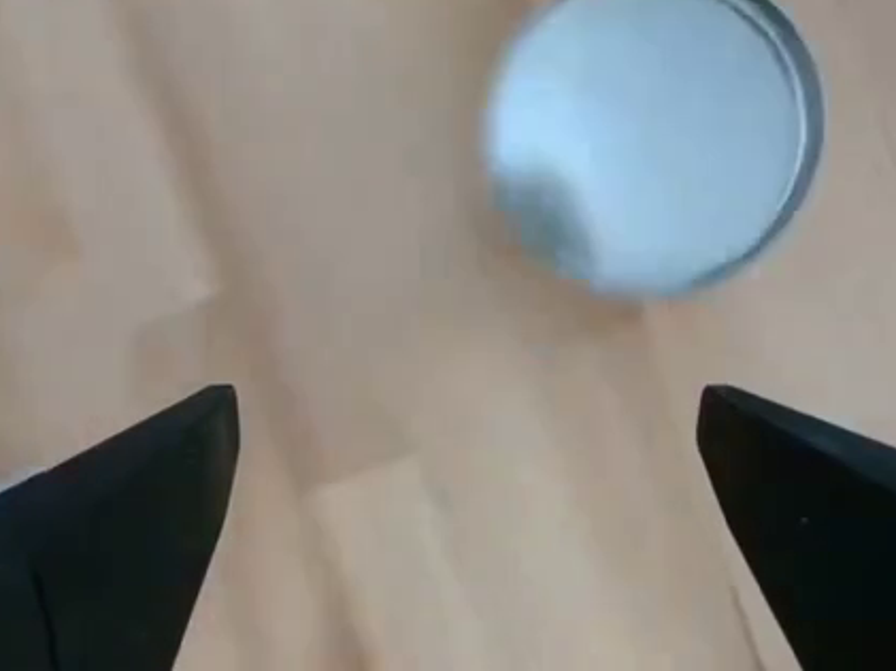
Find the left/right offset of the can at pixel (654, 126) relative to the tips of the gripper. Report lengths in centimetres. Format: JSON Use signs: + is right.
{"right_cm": 4.0}
